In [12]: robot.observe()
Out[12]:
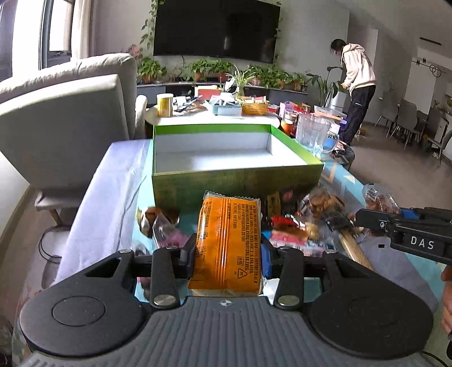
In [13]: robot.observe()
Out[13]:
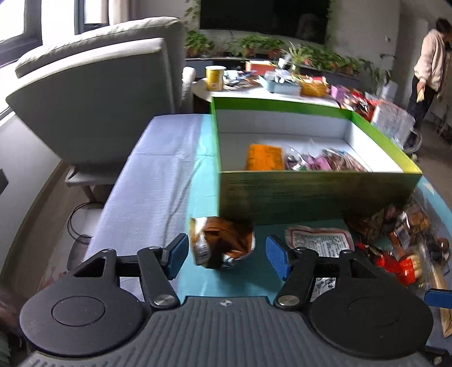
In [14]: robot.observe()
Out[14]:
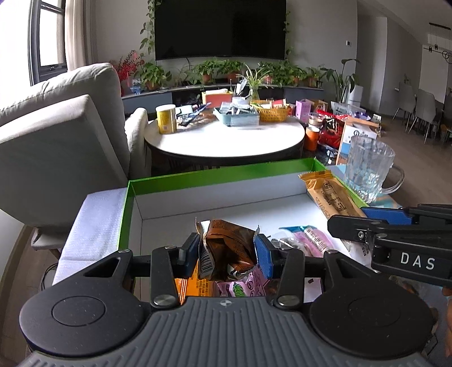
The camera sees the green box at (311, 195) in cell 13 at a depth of 19.2 centimetres.
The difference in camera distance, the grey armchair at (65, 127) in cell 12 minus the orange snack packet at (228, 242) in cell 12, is 38.1 centimetres.
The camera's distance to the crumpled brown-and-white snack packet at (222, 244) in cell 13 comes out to 16.3 centimetres.
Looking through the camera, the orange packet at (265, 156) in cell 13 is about 24.0 centimetres away.
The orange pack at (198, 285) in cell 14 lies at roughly 17.3 centimetres from the camera.
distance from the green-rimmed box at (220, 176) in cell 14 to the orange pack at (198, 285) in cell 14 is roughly 15.2 centimetres
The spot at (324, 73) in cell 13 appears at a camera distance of 217.7 centimetres.
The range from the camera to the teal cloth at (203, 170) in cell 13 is 28.2 centimetres.
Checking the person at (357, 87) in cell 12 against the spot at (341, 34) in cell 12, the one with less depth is the person at (357, 87) in cell 12.
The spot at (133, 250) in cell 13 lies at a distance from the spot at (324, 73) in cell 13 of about 284.6 centimetres.
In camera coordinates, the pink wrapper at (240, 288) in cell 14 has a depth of 17.2 centimetres.
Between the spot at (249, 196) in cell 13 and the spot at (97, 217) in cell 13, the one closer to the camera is the spot at (249, 196) in cell 13.
